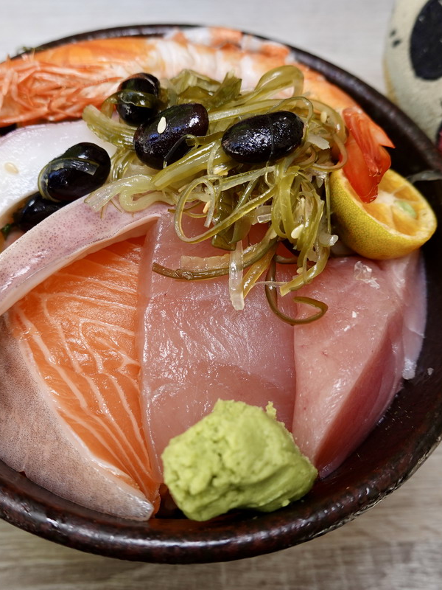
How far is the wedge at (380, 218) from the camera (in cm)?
14.3
